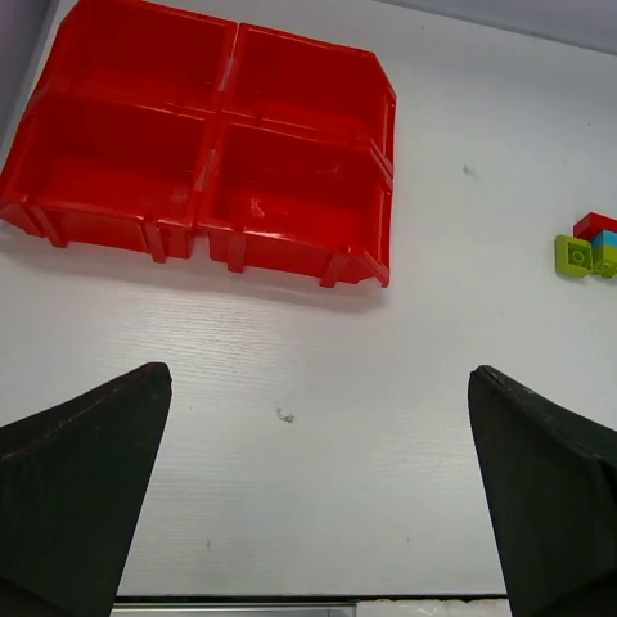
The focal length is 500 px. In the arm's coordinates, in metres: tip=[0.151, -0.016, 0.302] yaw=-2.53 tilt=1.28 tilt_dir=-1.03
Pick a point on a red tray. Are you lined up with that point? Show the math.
Red tray: at (149, 147)
Going straight down, the gripper lands at: (252, 468)
Gap right in the image ≈ -0.114 m
Gap up in the image ≈ 0.279 m
Image right, in the arm's axes = (cos(yaw), sin(yaw)) = (cos(-2.53), sin(-2.53)) = (-0.819, -0.574)
Image up, in the arm's axes = (-sin(yaw), cos(yaw)) = (0.574, -0.819)
Move = gap right × image right + gap up × image up = -0.114 × (-0.819, -0.574) + 0.279 × (0.574, -0.819) = (0.254, -0.163) m
Target = tip + move = (0.151, -0.016) + (0.254, -0.163) = (0.405, -0.179) m
Distance to move = √(0.254² + (-0.163)²) = 0.302 m
Lined up (within 0.02 m)? 0.302 ≥ 0.02, so no
